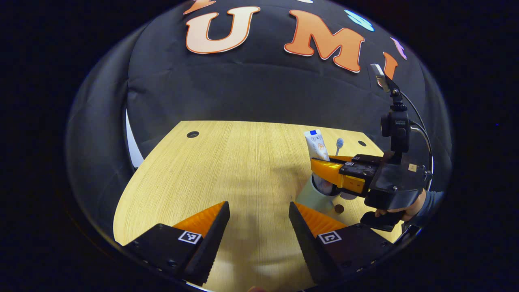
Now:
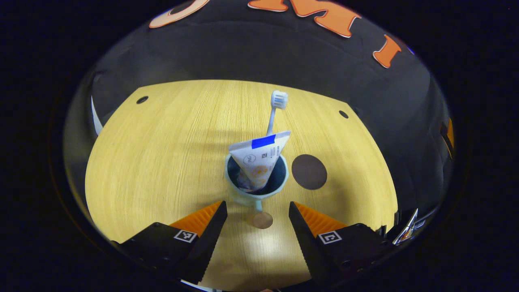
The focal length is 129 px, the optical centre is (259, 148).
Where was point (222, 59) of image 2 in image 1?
[264, 103]
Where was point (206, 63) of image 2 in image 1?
[250, 106]
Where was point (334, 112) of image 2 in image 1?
[354, 143]
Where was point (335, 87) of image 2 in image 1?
[352, 121]
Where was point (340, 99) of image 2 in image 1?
[357, 130]
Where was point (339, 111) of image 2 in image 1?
[358, 141]
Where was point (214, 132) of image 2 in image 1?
[270, 166]
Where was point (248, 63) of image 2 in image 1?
[285, 107]
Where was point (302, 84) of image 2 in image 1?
[326, 123]
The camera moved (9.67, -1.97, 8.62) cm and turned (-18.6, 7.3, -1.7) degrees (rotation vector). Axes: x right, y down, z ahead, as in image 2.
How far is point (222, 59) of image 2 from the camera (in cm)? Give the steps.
Same point in image 1: (264, 103)
Lens distortion: too large to triangulate
Estimated depth: about 33.6 cm
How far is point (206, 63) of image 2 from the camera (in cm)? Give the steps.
Same point in image 1: (250, 106)
Lens distortion: too large to triangulate
Estimated depth: about 34.0 cm
